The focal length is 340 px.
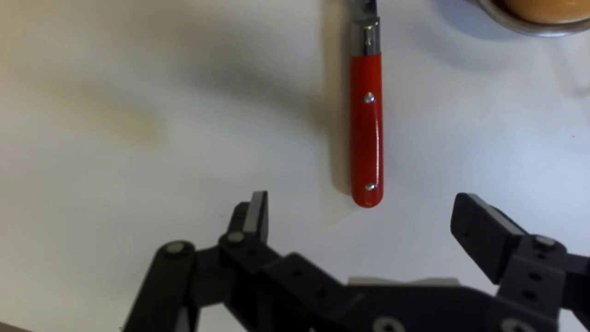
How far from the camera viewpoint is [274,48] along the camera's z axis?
16.9 centimetres

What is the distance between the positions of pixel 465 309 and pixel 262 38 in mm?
141

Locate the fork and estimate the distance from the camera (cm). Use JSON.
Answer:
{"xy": [368, 134], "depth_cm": 17.3}

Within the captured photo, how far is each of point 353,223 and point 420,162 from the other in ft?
0.180

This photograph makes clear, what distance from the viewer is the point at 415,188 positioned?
0.673 ft

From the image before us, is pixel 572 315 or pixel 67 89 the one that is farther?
pixel 572 315

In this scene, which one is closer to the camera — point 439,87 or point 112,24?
point 112,24

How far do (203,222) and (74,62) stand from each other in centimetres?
10.8

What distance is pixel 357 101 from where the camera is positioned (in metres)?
0.167

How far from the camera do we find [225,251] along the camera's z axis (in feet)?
0.356

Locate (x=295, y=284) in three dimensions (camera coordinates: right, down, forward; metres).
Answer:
(0.000, 0.030, 0.087)

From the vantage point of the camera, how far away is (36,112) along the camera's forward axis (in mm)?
175

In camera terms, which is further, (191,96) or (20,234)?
(20,234)

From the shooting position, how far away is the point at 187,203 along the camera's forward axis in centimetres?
20.1

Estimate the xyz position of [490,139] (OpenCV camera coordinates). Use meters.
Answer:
(0.111, -0.016, 0.195)

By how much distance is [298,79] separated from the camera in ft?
0.574

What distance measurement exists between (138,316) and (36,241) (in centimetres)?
17.5

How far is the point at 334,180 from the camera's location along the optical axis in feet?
0.655
